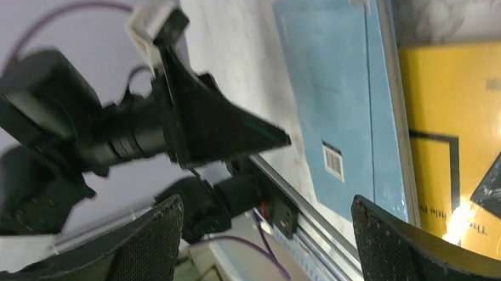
Prompt: Which way — left or right — should the gripper slide to line up with the yellow book at (476, 112)?
Response: right

Prompt: Must the blue book at (336, 95) go left or right to be in the horizontal centre of the picture?
Response: left

Prompt: Would going 0.09 m forward leave the gripper's fingertips short of the yellow book at (476, 112)?
Response: no

